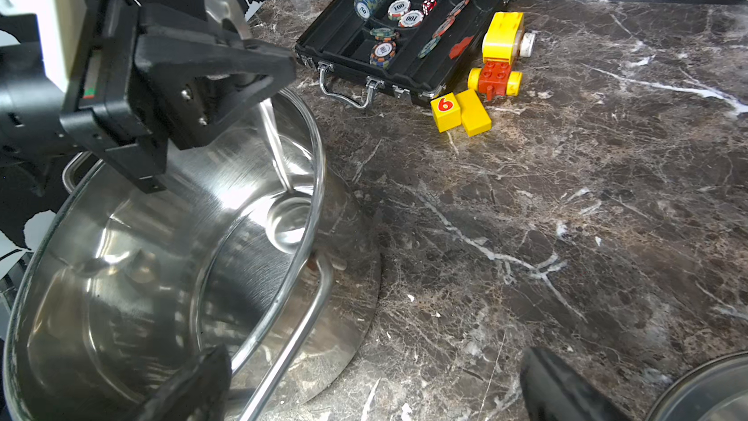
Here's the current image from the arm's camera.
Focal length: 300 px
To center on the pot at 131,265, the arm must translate left.
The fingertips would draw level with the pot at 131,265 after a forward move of 7 inches.
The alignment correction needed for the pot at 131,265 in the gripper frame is 10 inches to the left and 4 inches down.
